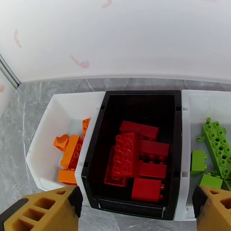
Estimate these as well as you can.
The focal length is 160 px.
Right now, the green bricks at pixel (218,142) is 19 centimetres from the gripper tips.
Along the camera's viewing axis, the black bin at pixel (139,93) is 24 centimetres out.
